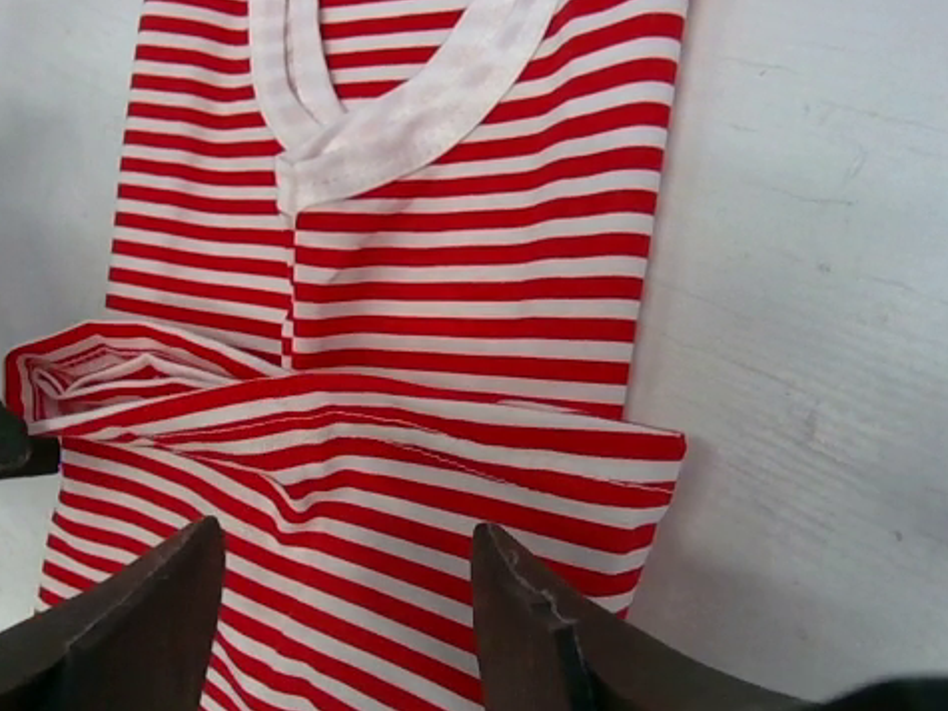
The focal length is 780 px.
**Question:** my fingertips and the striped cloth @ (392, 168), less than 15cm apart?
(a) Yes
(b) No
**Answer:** (a)

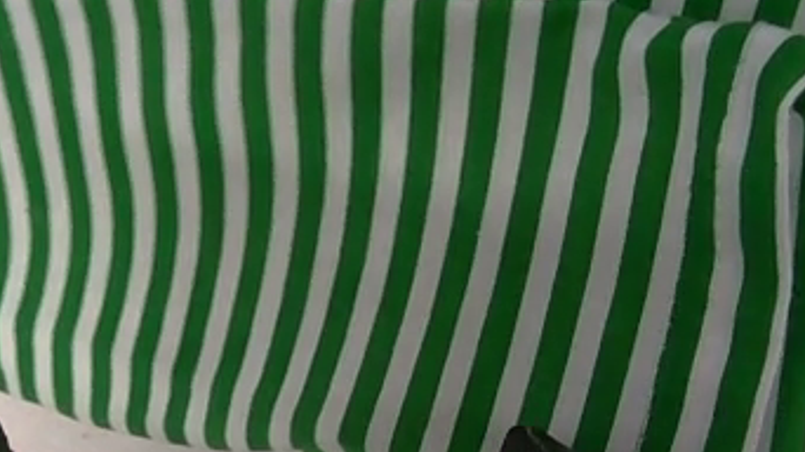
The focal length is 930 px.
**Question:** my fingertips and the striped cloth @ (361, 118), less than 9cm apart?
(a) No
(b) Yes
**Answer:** (b)

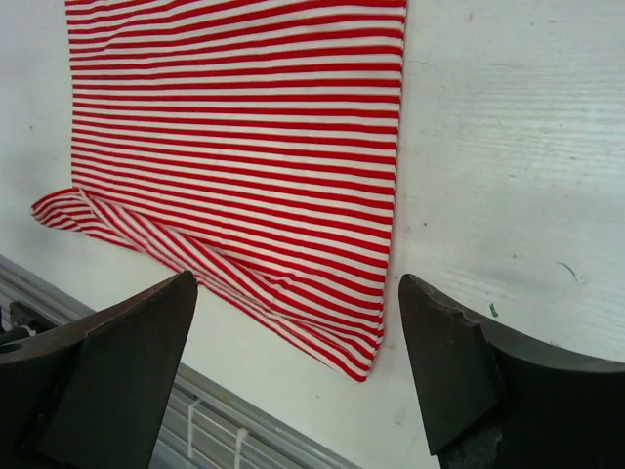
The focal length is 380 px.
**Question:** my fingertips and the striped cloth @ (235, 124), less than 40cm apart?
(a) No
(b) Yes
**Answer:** (b)

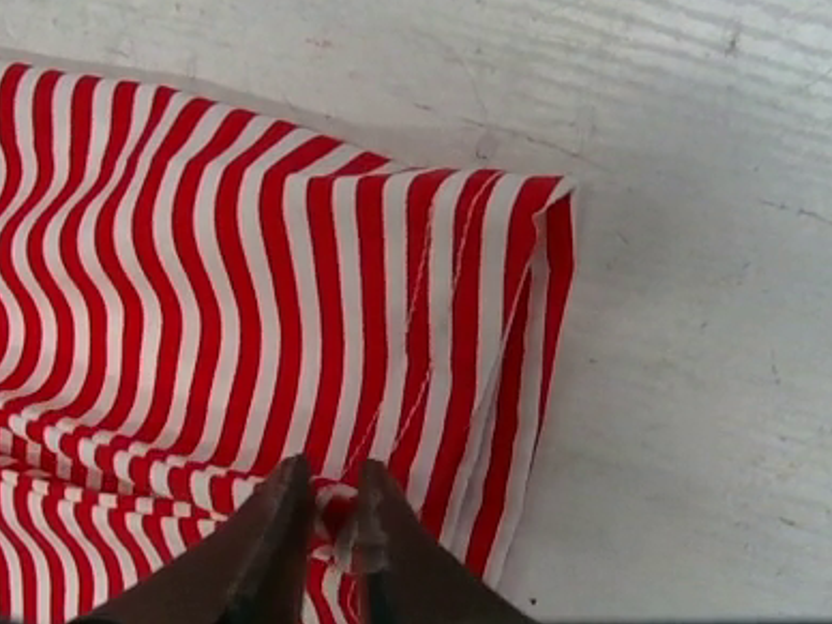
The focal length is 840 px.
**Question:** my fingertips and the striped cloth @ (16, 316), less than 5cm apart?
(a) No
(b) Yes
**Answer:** (a)

